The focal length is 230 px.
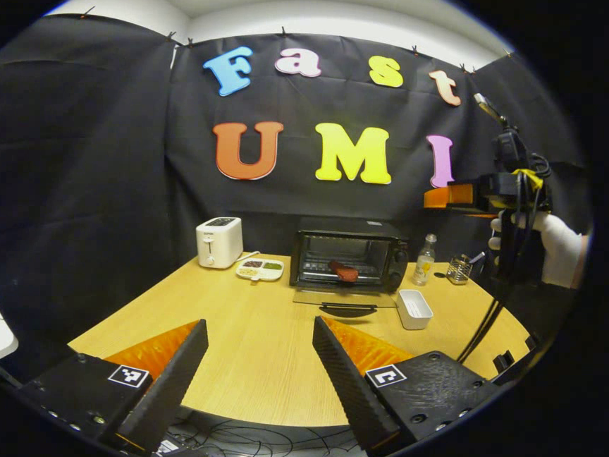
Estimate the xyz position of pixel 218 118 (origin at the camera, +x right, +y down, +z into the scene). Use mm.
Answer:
(-355, -559, 830)

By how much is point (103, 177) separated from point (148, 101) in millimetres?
409

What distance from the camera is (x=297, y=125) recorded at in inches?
33.64

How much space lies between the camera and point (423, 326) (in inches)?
16.49

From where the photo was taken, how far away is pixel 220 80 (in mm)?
781

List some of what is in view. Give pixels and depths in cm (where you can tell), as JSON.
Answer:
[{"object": "electric oven", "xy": [349, 259], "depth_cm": 75.5}, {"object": "glass door", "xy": [342, 298]}, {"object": "white tray", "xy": [415, 307], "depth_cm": 51.4}, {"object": "bench", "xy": [252, 350], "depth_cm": 35.8}, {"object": "white toaster", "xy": [219, 241], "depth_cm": 66.5}, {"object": "small bottle", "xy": [424, 259], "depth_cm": 63.8}]

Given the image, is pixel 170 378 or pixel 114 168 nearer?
pixel 170 378

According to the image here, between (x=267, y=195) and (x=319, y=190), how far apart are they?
0.213m

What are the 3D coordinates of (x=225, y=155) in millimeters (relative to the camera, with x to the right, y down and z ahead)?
(-324, -353, 860)

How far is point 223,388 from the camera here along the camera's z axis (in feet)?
0.820

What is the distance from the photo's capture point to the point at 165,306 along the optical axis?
0.447 meters

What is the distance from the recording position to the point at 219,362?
1.016ft

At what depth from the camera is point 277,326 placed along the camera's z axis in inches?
17.46

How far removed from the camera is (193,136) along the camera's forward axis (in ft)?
2.626

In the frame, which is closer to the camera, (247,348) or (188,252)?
(247,348)

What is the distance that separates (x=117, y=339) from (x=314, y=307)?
0.467 m

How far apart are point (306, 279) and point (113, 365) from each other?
601 mm

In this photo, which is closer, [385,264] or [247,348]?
[247,348]
